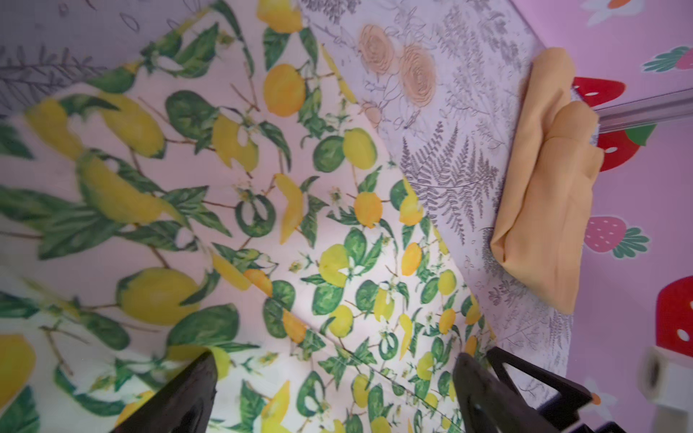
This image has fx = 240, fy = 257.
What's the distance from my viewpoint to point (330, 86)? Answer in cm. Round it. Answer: 14
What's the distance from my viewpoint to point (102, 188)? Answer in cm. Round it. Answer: 9
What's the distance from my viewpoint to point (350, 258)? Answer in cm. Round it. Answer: 15
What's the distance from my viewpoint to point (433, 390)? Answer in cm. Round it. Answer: 21
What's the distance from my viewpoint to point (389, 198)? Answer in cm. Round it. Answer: 17
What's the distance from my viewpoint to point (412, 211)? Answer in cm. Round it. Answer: 18
